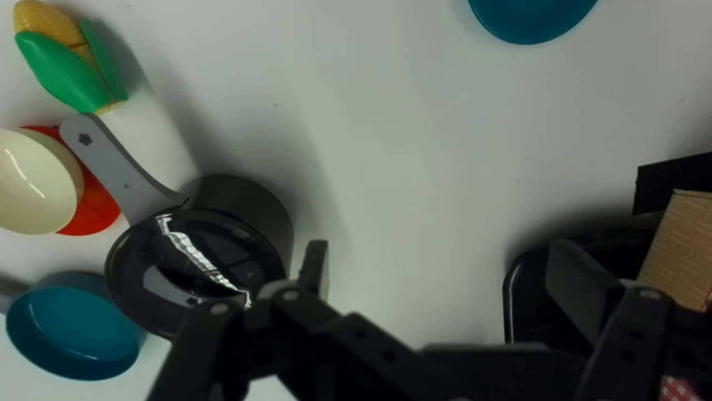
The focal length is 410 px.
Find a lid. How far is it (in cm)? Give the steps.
Position in the image: (189, 258)
Edges: (113, 297), (261, 236)
Size in the image = √((261 − 113)² + (297 − 236)²) = 160 px
True size ≈ 10.5 cm
Depth = focal length × true size / size in the image = 410 × 10.5 / 160 = 26.9 cm
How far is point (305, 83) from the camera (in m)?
0.303
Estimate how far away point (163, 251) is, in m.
0.248
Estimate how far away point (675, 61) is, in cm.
31.2
